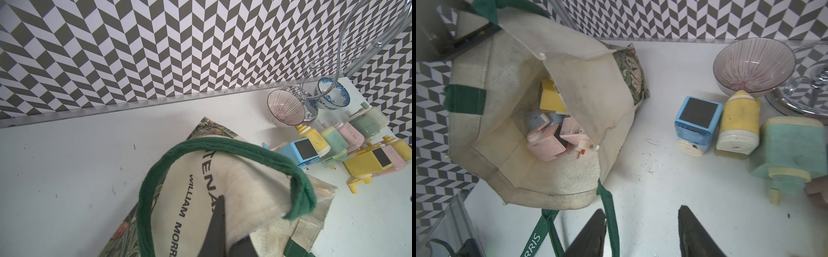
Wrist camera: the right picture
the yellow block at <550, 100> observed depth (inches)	13.4
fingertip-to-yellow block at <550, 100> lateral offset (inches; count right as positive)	-7.2
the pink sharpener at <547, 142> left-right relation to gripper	left
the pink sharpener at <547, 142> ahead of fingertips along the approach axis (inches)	9.3
